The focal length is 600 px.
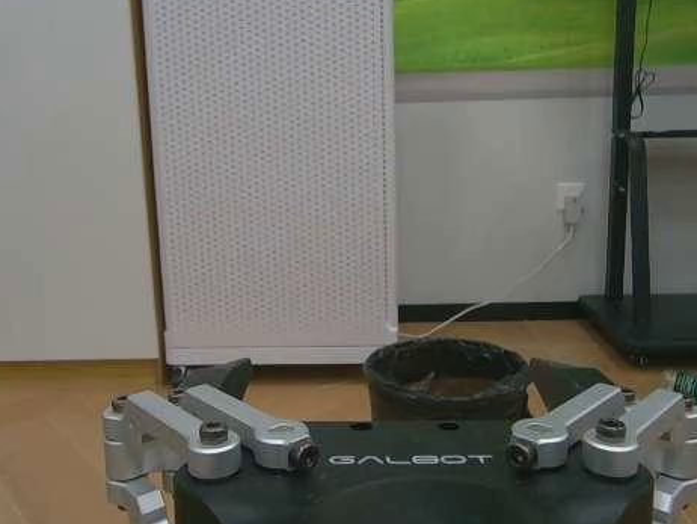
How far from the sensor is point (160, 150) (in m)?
1.350

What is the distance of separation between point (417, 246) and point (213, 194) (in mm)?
738

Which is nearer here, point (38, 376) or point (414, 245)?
point (38, 376)

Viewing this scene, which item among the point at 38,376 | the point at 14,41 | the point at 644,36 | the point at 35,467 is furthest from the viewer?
the point at 644,36

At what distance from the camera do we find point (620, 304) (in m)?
1.716

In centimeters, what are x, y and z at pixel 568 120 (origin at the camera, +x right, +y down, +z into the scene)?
(66.6, -42.9, 176.3)

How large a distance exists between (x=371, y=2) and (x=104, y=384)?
1100mm

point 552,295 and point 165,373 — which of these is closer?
point 165,373

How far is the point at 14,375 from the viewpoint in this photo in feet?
4.953

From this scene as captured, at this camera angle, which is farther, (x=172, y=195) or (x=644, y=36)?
(x=644, y=36)

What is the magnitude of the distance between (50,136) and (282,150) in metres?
0.529

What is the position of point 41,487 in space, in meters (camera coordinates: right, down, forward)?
(-0.533, 0.390, 1.059)

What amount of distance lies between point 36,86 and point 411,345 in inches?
40.16

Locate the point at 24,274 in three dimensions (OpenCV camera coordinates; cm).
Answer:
(-76.1, 2.8, 141.5)

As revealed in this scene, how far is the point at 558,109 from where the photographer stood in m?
1.758

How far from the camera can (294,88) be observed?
1303 mm

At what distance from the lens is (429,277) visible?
1.890m

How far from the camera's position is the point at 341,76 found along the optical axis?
1.293m

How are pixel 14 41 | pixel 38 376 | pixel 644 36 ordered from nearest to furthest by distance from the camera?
pixel 14 41, pixel 38 376, pixel 644 36

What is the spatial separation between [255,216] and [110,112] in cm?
39.7

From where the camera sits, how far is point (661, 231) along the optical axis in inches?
71.60

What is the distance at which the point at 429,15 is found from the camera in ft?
5.646

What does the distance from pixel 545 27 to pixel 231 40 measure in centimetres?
96.1
